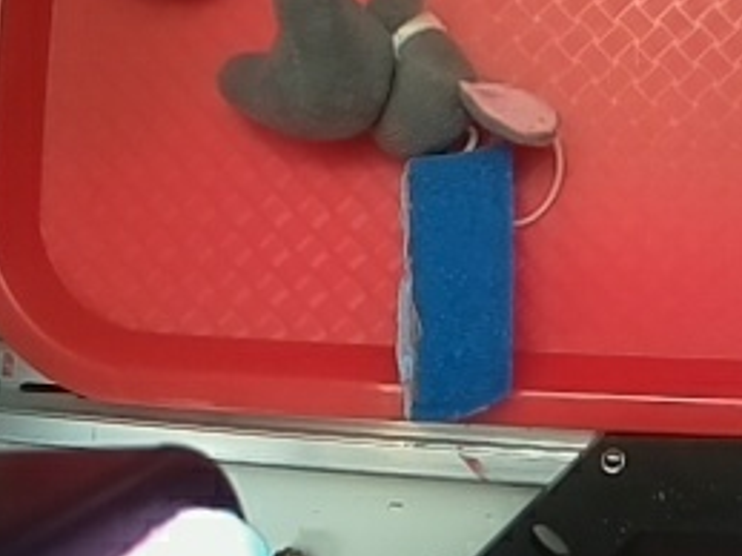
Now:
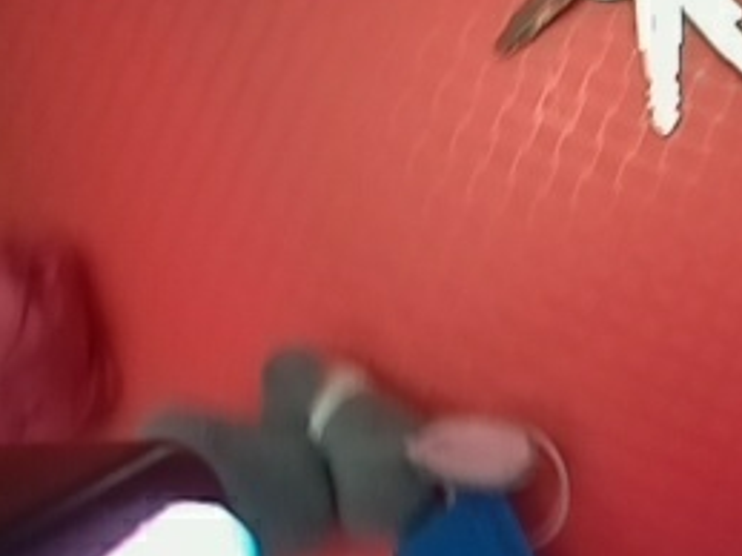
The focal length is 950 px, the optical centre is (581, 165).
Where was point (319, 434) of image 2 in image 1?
[400, 42]
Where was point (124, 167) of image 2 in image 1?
out of view
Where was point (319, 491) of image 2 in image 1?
[377, 86]
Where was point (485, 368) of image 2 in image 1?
[532, 74]
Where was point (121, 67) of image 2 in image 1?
out of view
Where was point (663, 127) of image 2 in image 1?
out of view
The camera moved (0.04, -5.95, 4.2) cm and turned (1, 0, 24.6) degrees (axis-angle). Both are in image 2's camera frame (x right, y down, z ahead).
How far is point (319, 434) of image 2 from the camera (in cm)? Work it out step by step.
In image 1: (400, 42)
Lens distortion: small
With the camera's turn undone = (400, 42) rotated by (-1, 0, -24.6) degrees = (369, 145)
Shift in y = 145 − 434 = -289 px
Pixels from centre = 145 − 165 = -20 px
Depth = (focal length × move down − pixels from centre × move ahead) ÷ shift = (950 × (-5.95) − (-20) × 4.2) ÷ (-289) = (-5652.5 − (-84)) ÷ (-289) = -5568.5 ÷ (-289) = 19.3 cm
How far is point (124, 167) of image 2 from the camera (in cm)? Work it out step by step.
In image 1: out of view, so can't triangulate
Depth by eye ≈ 22.9 cm
